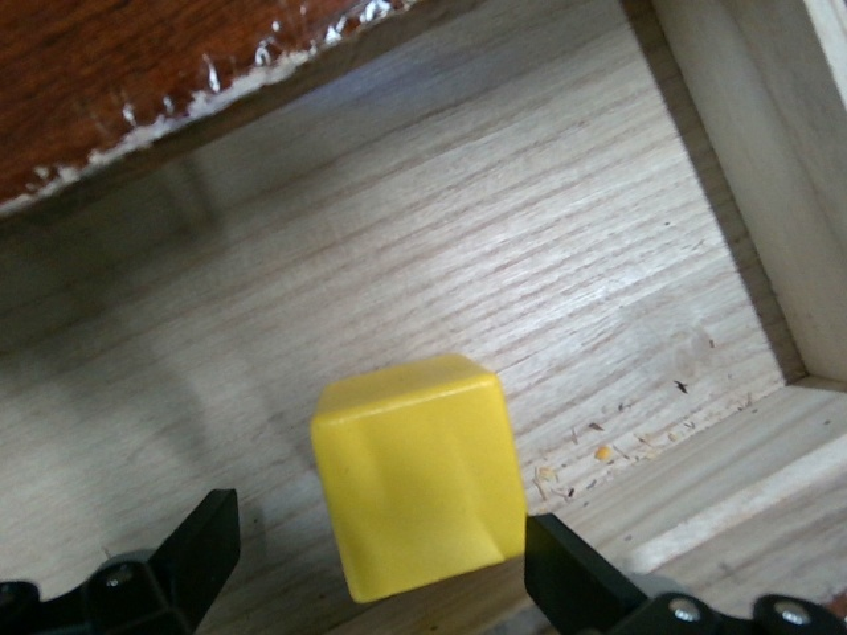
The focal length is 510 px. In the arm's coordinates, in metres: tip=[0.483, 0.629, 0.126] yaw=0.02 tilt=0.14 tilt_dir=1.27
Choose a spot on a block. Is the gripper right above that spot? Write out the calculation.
Block: at (413, 482)
Spot straight below the gripper: (393, 505)
Offset right in the picture ~ 0.005 m
Offset up in the picture ~ 0.019 m
Picture right, in the arm's axes = (cos(yaw), sin(yaw)) = (cos(0.02), sin(0.02)) = (1.000, 0.020)
Picture up, in the arm's axes = (-sin(yaw), cos(yaw)) = (-0.020, 1.000)
Move = offset right * picture right + offset up * picture up = 0.005 * (1.000, 0.020) + 0.019 * (-0.020, 1.000) = (0.005, 0.019) m
Goal = tip + move = (0.483, 0.629) + (0.005, 0.019) = (0.488, 0.648) m
Distance to move = sqrt(0.005**2 + 0.019**2) = 0.01965 m
Lined up (within 0.02 m)? 0.01965 < 0.02, so yes
